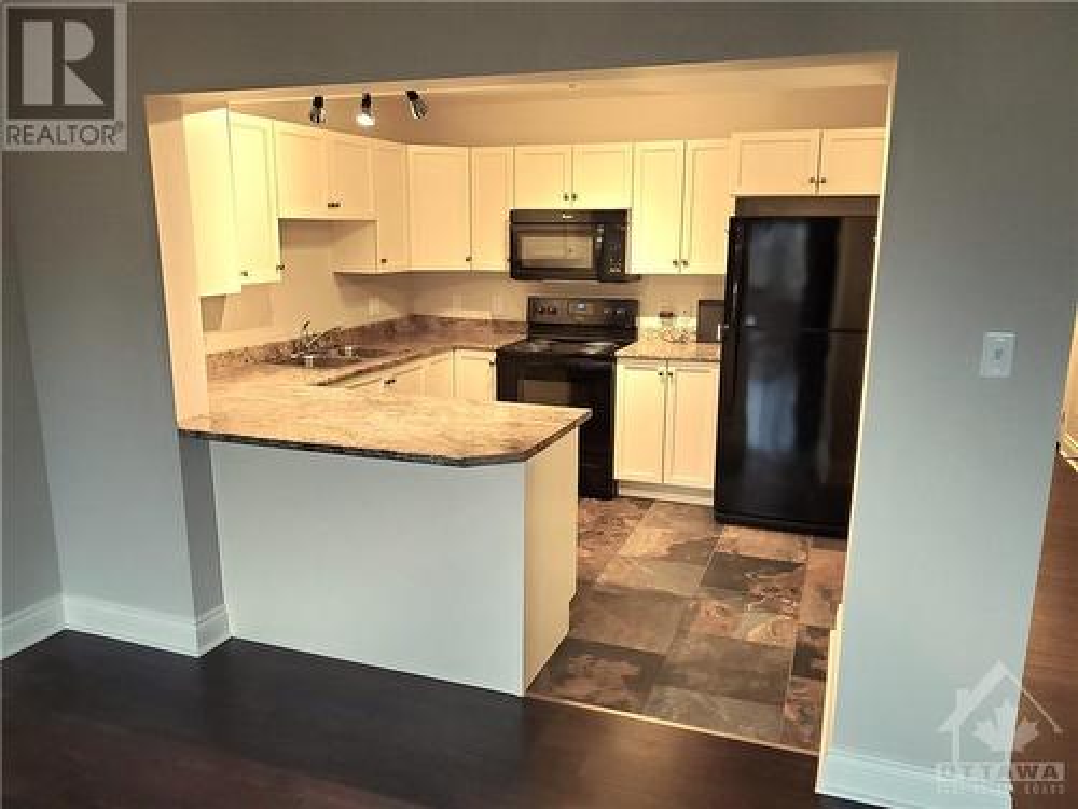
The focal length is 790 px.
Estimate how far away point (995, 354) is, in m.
1.952
